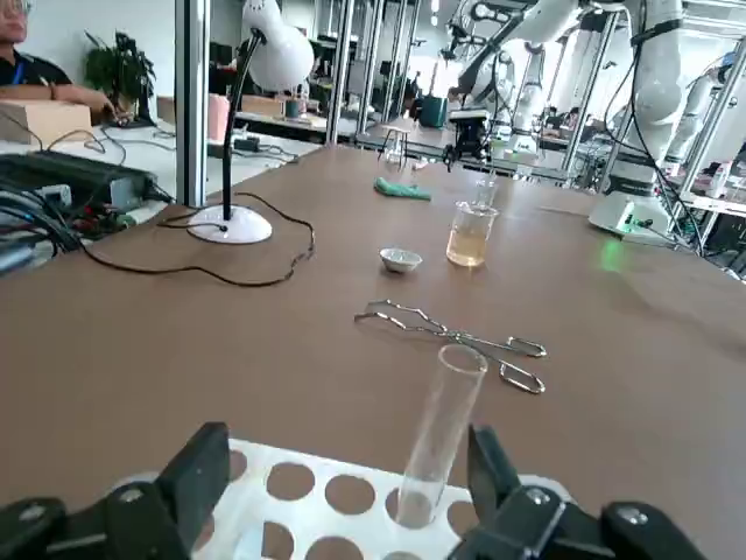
How wide do my fingers need to spread to hold the test tube at 462,366?
=> Around 0.6 inches
Which one is farther, camera-wise: the small white dish or the test tube at 462,366?
=> The small white dish
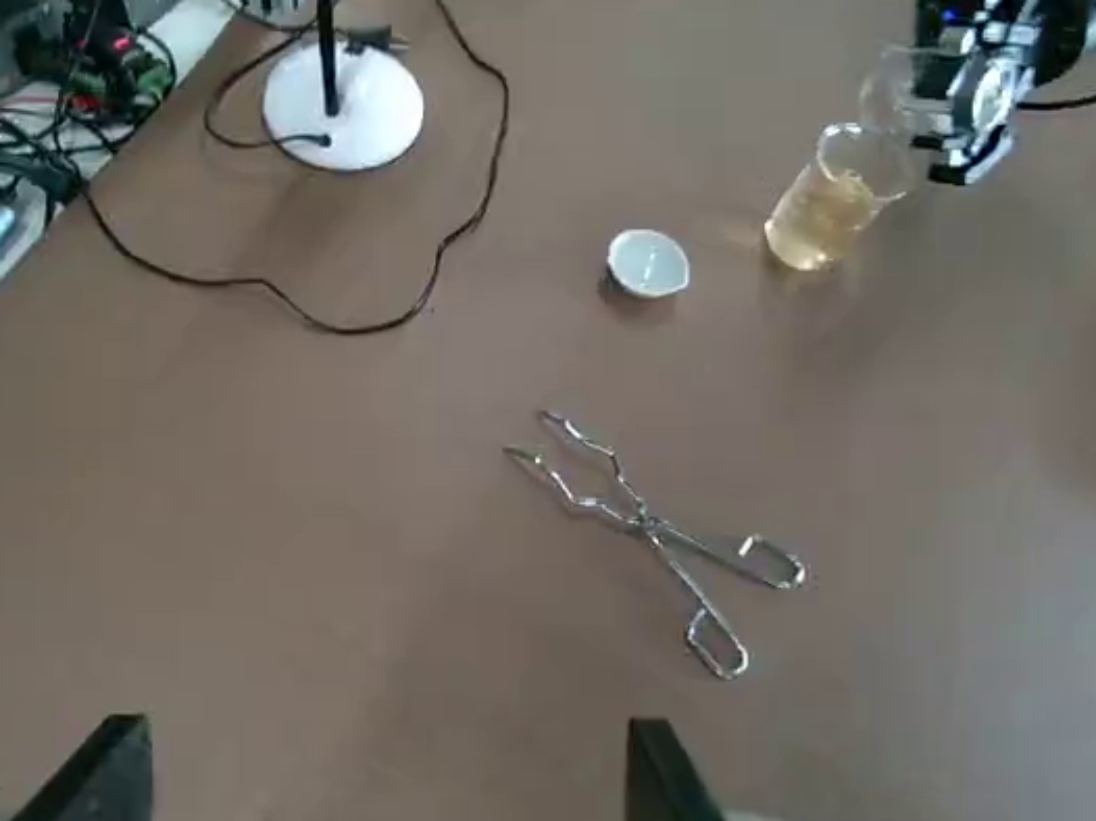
How wide do my fingers need to spread to hold the small white dish?
=> Around 2.6 inches
